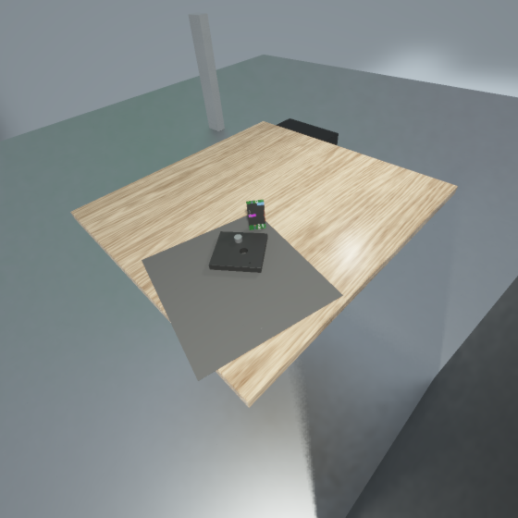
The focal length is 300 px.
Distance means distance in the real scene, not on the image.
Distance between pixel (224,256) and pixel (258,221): 13.8 cm
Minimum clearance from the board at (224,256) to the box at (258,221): 2.7 cm
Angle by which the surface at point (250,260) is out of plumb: 90°
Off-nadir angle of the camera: 44°
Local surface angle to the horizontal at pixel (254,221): 90°
